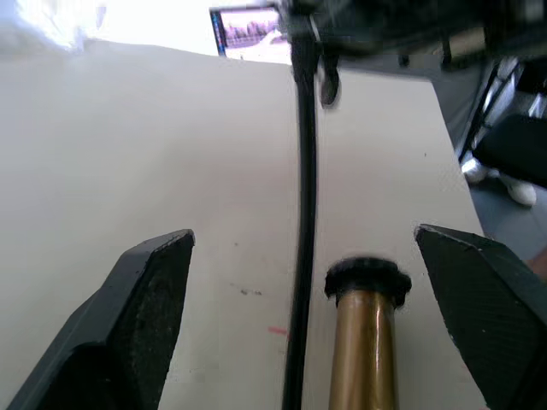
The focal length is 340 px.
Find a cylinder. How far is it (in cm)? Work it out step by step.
Location: (363, 363)
Edge pixels: (334, 349), (392, 349)
Size in pixels = 392 - 334 = 58 px
Actual size ≈ 2.7 cm
Distance from the camera = focal length × actual size / size in pixels = 340 × 2.7 / 58 = 15.8 cm
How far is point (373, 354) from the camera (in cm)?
15.0
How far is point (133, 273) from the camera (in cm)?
6.8
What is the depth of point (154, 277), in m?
0.071
